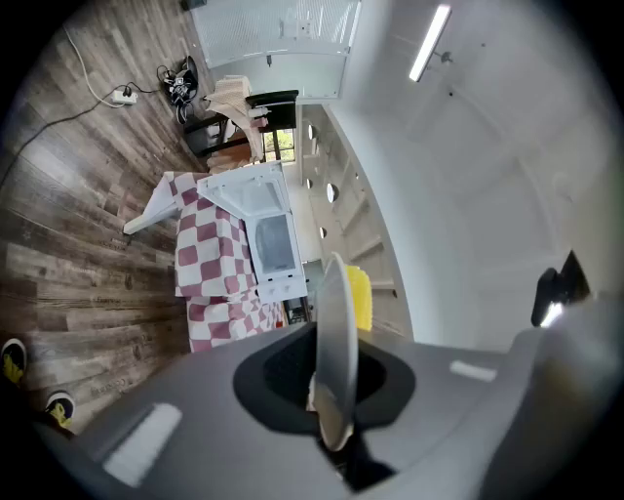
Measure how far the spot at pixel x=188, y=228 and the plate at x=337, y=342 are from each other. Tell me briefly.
~65.1 cm
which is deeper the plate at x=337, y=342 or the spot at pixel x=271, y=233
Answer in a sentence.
That's the spot at pixel x=271, y=233.
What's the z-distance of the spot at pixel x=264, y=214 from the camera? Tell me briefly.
66.5 cm from the camera.
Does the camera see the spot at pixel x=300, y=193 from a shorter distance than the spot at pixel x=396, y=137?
no
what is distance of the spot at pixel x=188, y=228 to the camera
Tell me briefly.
Close to 46.8 cm.
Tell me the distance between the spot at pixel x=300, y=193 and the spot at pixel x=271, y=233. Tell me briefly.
524.1 cm
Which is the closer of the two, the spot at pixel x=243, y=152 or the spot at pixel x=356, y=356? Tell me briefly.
The spot at pixel x=356, y=356, it seems.
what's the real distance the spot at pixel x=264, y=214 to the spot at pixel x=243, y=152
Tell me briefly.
Roughly 147.7 cm in a straight line.
